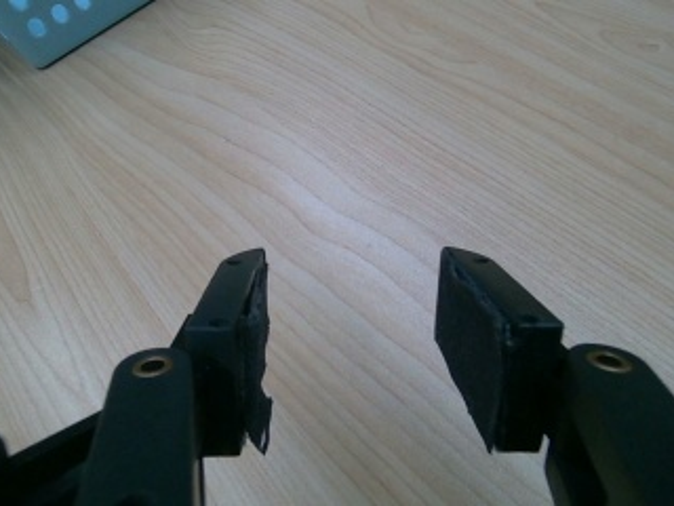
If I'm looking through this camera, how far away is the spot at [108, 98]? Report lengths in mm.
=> Depth: 243 mm.
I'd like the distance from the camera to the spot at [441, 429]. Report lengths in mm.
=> I'd estimate 151 mm.
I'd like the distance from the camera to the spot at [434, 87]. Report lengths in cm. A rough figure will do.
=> The depth is 23 cm.
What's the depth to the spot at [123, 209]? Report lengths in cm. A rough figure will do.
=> Close to 20 cm.
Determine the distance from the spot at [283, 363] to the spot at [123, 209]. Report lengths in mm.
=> Somewhere around 106 mm.
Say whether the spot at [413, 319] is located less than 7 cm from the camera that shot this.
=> no
